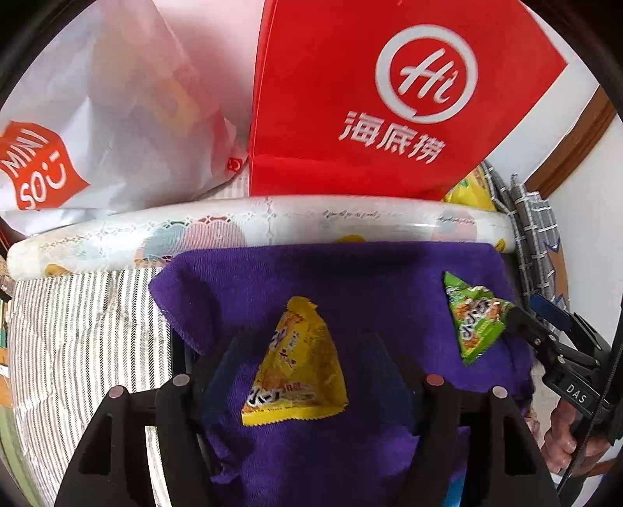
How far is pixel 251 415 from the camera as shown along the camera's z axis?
0.13 m

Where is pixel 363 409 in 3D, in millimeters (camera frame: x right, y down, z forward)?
(42, 104, 155)

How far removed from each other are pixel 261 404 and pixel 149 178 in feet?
0.54

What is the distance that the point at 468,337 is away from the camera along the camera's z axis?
0.602 ft

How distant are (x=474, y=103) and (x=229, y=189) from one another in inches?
9.41

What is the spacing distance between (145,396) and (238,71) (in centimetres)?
27.3

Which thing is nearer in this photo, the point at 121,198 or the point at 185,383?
the point at 185,383

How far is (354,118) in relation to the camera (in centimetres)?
14.8

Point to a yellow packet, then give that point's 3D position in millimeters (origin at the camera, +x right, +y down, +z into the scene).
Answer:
(295, 367), at (-6, 51, 119)

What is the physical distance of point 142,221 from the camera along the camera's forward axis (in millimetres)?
132

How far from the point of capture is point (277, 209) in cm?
16.0

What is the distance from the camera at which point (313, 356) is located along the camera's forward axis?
122mm

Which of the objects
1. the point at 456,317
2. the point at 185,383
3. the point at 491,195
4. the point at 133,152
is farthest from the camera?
the point at 491,195

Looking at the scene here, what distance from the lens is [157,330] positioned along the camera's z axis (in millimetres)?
150

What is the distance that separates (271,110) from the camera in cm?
13.6

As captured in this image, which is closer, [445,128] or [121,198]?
[121,198]

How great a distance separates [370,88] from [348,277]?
0.15 meters

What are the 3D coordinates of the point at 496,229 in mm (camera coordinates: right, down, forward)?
(253, -56, 245)
